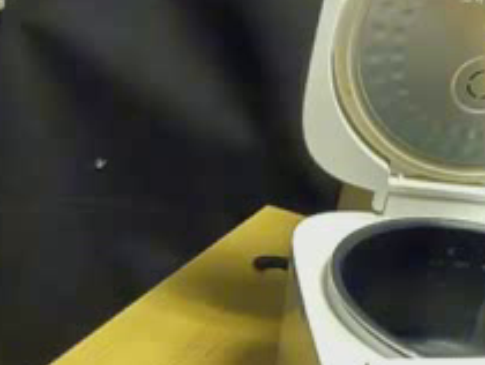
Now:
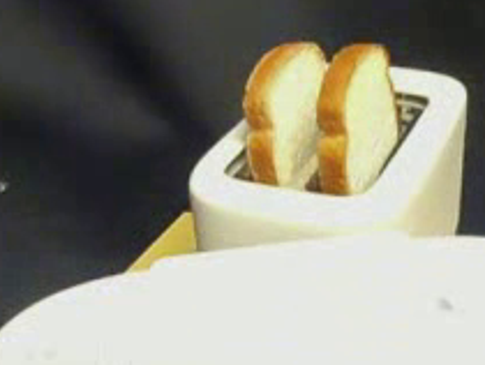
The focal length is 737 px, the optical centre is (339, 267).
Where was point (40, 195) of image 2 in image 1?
[128, 181]
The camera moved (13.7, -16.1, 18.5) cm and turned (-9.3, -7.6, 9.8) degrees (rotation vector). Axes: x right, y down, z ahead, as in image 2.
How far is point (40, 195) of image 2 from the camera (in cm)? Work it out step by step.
In image 1: (128, 181)
Lens distortion: too large to triangulate
Depth by eye ≈ 70.6 cm
